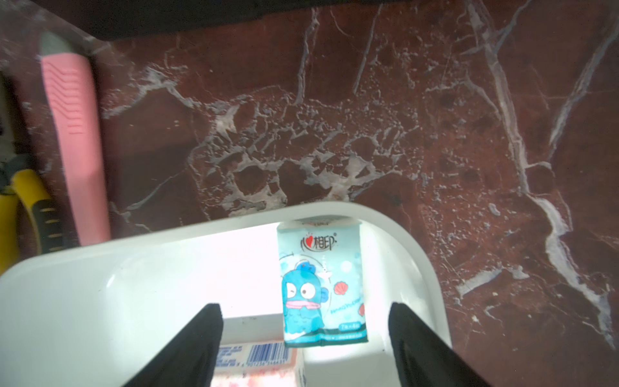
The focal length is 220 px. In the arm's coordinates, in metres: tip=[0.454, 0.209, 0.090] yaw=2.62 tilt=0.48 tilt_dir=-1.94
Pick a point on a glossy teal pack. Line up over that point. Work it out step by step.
Glossy teal pack: pixel (321, 288)
Where the gripper would land: (310, 279)
Error right in the picture ≈ 0.007 m
Error up in the picture ≈ -0.005 m
Picture right, in the arm's axes = (cos(yaw), sin(yaw)) = (cos(2.62), sin(2.62)) = (-0.867, 0.498)
Picture up, in the arm's axes = (-sin(yaw), cos(yaw)) = (-0.498, -0.867)
Move = error right · picture right + error up · picture up = 0.007 · (-0.867, 0.498) + (-0.005) · (-0.498, -0.867) = (-0.004, 0.008) m
Goal = tip + move = (0.454, 0.209) + (-0.004, 0.008) = (0.450, 0.217) m
Distance to move = √((-0.004)² + 0.008²) = 0.009 m
Lined up to begin with (within 0.02 m)? 0.009 < 0.02, so yes
